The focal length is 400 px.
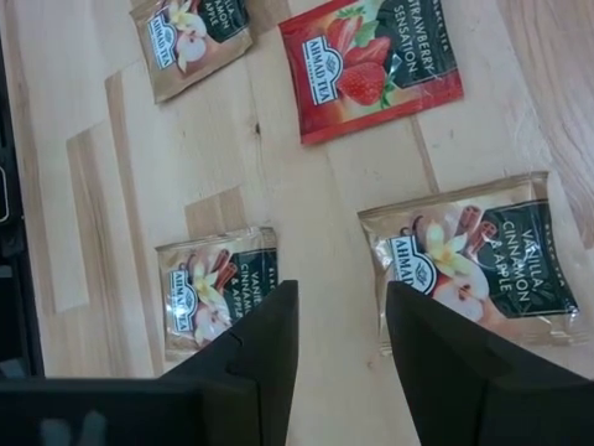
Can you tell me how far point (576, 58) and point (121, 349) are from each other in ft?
0.887

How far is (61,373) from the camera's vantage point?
0.866ft

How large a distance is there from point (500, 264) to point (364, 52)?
0.110m

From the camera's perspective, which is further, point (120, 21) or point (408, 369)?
point (120, 21)

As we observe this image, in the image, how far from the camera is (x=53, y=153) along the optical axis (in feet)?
0.915

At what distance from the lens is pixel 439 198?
0.167m

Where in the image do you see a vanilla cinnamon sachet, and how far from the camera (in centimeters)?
[475,257], 15.8 centimeters

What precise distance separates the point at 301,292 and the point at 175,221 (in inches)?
3.44

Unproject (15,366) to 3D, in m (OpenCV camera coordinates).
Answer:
(-0.198, 0.100, 0.283)

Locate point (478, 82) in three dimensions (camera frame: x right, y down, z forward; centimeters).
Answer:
(7.6, -5.9, 16.6)

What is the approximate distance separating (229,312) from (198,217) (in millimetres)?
55

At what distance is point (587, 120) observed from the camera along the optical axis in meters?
0.149

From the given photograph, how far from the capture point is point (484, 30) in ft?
0.544

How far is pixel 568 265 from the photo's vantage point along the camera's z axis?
148mm

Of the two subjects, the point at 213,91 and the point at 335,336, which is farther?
the point at 213,91

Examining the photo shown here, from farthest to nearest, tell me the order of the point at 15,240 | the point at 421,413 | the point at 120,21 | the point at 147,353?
the point at 15,240 > the point at 120,21 > the point at 147,353 > the point at 421,413

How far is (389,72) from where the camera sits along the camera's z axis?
179mm

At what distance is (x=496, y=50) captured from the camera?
0.537 feet
